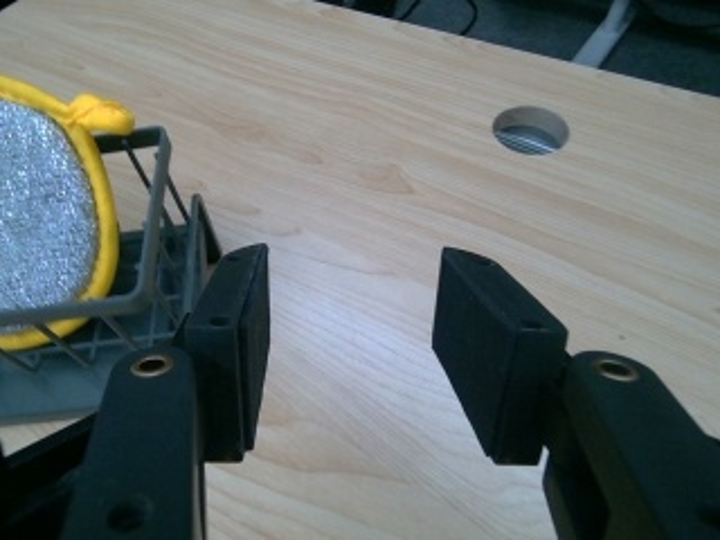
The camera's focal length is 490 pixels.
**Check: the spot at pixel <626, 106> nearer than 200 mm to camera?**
Nope

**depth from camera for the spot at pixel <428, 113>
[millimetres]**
358

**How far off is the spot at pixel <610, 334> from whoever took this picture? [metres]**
0.260

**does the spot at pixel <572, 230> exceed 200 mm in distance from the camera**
Yep

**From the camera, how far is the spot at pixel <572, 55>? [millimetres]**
1424

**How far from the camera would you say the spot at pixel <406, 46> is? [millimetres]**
407

